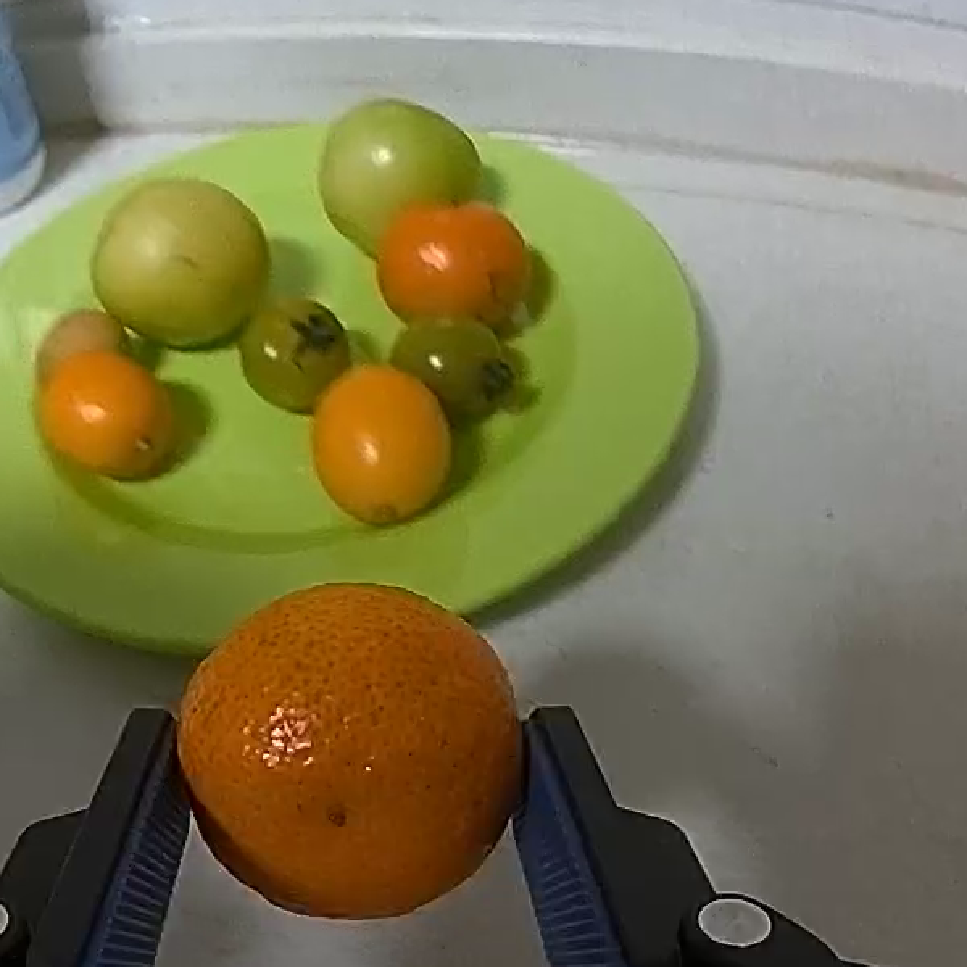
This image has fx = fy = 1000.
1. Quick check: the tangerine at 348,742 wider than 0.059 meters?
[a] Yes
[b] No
b
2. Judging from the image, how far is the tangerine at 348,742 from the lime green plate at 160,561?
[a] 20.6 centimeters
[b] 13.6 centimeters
b
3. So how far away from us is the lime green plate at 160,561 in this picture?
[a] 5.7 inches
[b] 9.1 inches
b
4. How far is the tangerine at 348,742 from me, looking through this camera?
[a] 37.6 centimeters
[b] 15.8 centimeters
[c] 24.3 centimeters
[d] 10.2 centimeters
d
